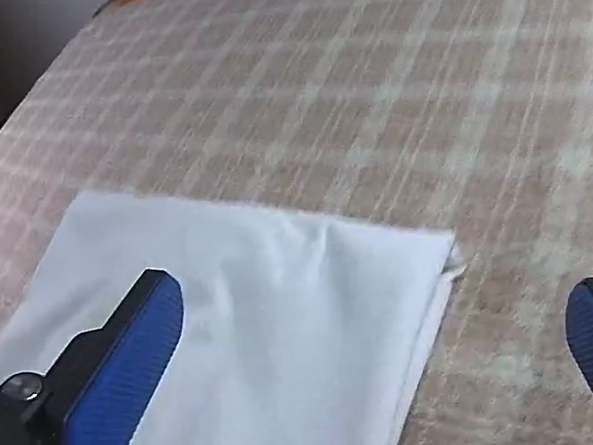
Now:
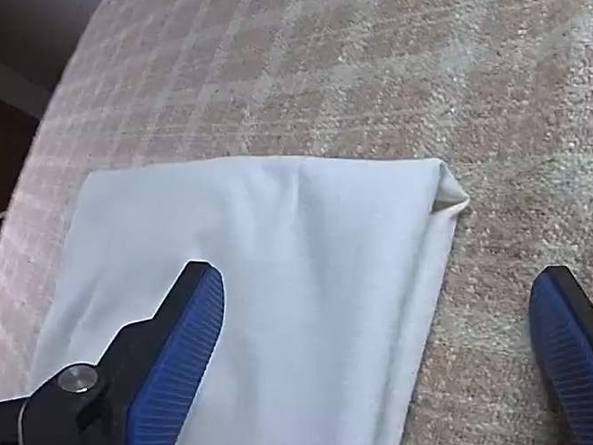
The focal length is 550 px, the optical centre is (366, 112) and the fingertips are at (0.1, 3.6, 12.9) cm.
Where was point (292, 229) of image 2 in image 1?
[319, 271]
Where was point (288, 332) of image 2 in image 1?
[315, 351]
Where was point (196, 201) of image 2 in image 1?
[216, 236]
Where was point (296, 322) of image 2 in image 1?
[323, 344]
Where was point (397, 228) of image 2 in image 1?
[417, 281]
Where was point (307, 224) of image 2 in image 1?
[334, 268]
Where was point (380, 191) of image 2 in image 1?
[402, 251]
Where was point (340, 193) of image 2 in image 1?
[366, 249]
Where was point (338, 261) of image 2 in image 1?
[364, 299]
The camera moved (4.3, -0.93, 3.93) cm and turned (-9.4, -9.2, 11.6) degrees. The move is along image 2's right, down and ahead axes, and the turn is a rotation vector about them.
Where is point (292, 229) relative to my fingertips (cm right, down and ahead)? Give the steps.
Match in image 1: (319, 271)
Lens distortion: small
Corrected for the turn = (319, 271) rotated by (9.4, 9.2, -11.6) degrees = (430, 175)
Shift in x = 430 - 292 = 138 px
Pixels from centre = 430 - 366 = 64 px
Depth = (focal length × move right - pixels from centre × move ahead) / shift = (550 × 4.3 - 64 × 3.93) / 138 = (2365 - 251.52) / 138 = 2113.48 / 138 = 15.3 cm
Right of the camera ≈ -2.1 cm
Down from the camera ≈ 3.4 cm
Offset = (right, down, depth) - fingertips = (-2.1, 3.4, 15.3) - (0.1, 3.6, 12.9) = (-2.2, -0.2, 2.4) cm
Would the fingertips close on that exact spot? no
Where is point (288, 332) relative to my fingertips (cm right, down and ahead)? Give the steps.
Match in image 1: (315, 351)
Lens distortion: large, but it mostly cancels out here
Corrected for the turn = (315, 351) rotated by (9.4, 9.2, -11.6) degrees = (441, 248)
Shift in x = 441 - 288 = 153 px
Pixels from centre = 441 - 366 = 75 px
Depth = (focal length × move right - pixels from centre × move ahead) / shift = (550 × 4.3 - 75 × 3.93) / 153 = (2365 - 294.75) / 153 = 2070.25 / 153 = 13.5 cm
Right of the camera ≈ -2.0 cm
Down from the camera ≈ 5.8 cm
Offset = (right, down, depth) - fingertips = (-2.0, 5.8, 13.5) - (0.1, 3.6, 12.9) = (-2.1, 2.2, 0.6) cm
Would the fingertips close on that exact spot? no
